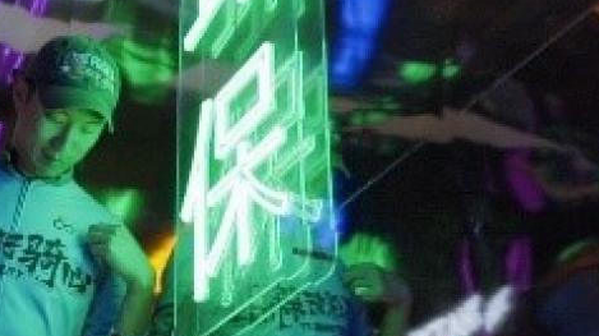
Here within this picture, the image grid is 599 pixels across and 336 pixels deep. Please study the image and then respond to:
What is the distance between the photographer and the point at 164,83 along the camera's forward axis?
8786 mm

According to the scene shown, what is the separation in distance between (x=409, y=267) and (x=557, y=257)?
1011 mm

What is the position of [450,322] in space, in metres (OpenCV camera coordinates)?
(1.03, 1.06, 7.40)

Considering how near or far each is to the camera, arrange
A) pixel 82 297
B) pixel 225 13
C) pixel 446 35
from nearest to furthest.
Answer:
pixel 82 297, pixel 225 13, pixel 446 35

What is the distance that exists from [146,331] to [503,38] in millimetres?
4580

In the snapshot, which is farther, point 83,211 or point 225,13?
point 225,13

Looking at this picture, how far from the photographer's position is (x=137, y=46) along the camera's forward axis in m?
8.20

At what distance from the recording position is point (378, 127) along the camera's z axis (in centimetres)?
745

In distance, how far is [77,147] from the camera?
2385 mm

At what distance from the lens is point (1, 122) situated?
10051mm

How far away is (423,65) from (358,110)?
26.7 inches

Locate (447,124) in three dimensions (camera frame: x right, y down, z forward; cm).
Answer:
(101, -30, 732)

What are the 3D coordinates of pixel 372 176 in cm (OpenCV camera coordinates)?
(52, 6, 763)

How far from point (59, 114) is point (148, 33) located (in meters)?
5.68

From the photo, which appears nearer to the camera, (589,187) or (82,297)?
(82,297)

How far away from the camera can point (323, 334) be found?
2710 millimetres

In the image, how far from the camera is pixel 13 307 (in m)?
2.14

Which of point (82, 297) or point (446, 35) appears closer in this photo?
point (82, 297)

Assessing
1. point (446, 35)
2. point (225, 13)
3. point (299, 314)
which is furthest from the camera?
point (446, 35)

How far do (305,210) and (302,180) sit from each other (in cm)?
8

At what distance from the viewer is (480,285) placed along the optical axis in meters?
7.40

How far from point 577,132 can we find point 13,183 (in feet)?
17.7

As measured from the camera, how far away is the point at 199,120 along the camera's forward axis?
10.4 feet
